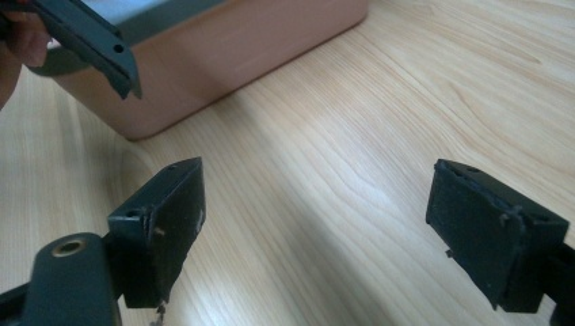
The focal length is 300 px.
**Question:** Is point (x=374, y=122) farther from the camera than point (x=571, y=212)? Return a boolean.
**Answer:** True

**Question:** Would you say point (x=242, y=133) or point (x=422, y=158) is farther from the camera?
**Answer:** Point (x=242, y=133).

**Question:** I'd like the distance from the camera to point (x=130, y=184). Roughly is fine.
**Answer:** Roughly 21cm.

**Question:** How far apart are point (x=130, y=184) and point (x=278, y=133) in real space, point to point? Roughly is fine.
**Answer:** Roughly 11cm.

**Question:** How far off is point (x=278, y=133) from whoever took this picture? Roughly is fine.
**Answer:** Roughly 21cm.

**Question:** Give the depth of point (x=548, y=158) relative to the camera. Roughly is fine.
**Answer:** Roughly 17cm.

